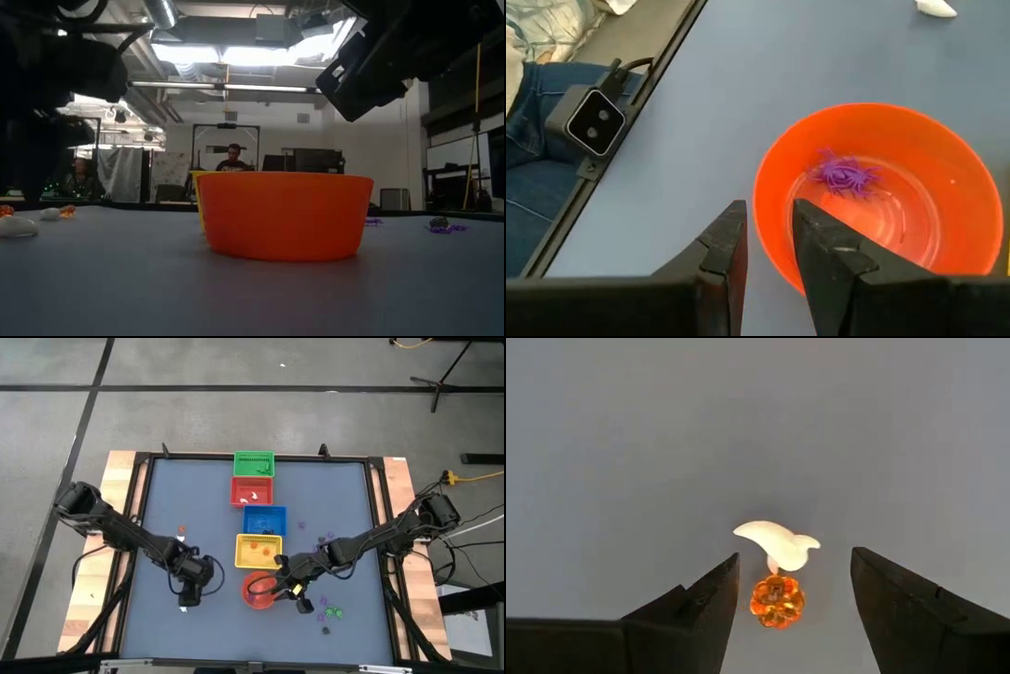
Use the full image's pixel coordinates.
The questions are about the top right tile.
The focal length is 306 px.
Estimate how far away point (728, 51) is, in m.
0.298
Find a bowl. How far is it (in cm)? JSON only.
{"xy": [879, 213], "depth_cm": 18.9}
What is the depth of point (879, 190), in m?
0.195
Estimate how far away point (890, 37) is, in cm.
25.6
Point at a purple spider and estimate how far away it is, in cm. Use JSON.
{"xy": [845, 174], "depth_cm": 20.2}
